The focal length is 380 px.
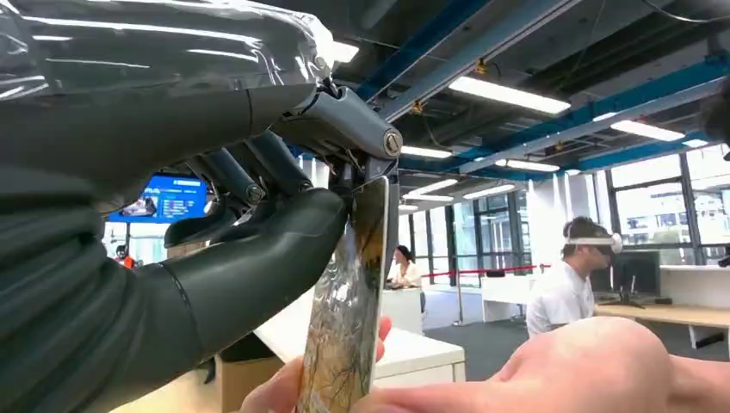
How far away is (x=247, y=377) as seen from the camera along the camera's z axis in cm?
86.5

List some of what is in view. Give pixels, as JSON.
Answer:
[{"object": "card", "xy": [349, 301]}]
